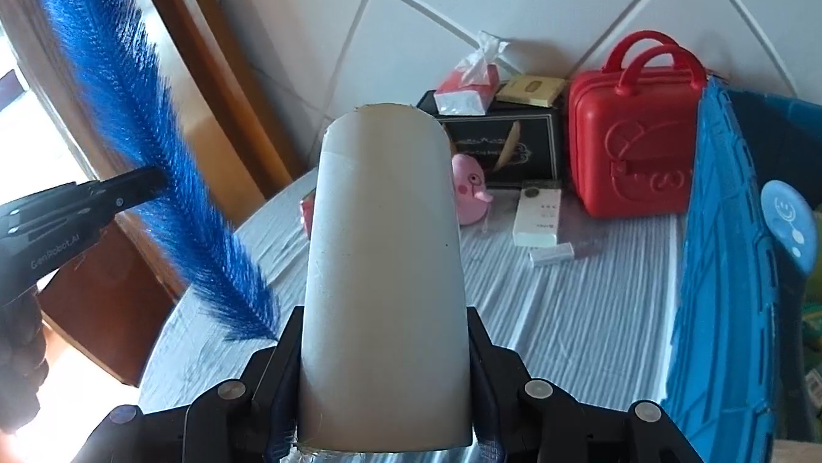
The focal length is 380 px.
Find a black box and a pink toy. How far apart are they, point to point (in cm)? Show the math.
Black box: at (480, 136), depth ≈ 67.1 cm
Pink toy: at (473, 200), depth ≈ 66.9 cm
Offset in the image plane ≈ 11.9 cm
Depth offset = 67.1 − 66.9 = 0.2 cm
Distance = √(offset in the image plane² + depth offset²) = √(11.9² + 0.2²) = 11.9 cm
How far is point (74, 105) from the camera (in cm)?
111.0
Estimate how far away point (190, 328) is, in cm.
74.7
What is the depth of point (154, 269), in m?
1.61
